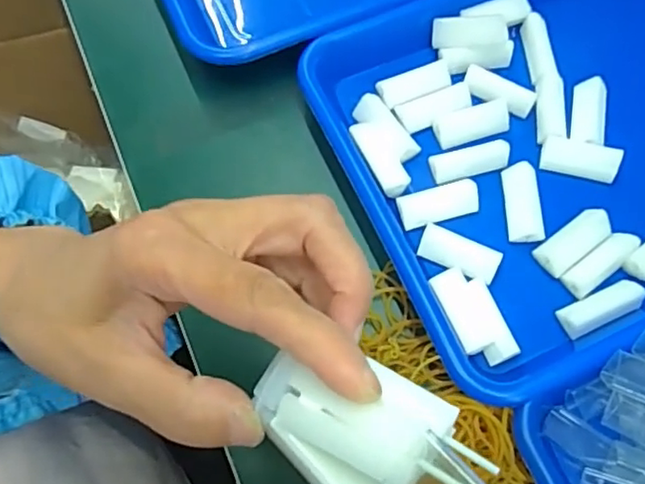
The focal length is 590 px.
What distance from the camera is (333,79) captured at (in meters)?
0.385

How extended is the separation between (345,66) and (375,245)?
124mm

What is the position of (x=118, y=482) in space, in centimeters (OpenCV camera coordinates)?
(-11.3, 13.5, 33.7)

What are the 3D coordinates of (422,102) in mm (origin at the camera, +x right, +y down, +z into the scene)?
(64, -87, 372)

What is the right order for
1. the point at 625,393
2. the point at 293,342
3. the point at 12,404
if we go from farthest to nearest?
the point at 625,393, the point at 12,404, the point at 293,342

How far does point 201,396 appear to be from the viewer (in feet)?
0.601

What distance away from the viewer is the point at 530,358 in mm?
307

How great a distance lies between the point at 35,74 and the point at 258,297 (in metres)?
0.676

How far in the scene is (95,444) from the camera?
1.132ft

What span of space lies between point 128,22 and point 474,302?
544mm

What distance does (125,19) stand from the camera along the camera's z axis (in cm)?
69.0

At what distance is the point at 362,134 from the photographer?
0.354m

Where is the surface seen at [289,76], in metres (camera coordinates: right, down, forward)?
(-0.020, -0.105, 0.394)

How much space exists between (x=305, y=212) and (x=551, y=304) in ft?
0.644

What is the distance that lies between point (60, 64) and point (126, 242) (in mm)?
634

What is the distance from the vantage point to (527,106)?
368 millimetres

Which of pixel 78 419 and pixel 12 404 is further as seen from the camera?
pixel 78 419

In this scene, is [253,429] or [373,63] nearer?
[253,429]

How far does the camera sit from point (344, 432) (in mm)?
170

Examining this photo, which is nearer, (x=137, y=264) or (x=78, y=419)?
(x=137, y=264)

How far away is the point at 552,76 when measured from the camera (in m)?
0.367

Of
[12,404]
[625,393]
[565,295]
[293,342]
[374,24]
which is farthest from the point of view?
[374,24]

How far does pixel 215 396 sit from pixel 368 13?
0.281 metres
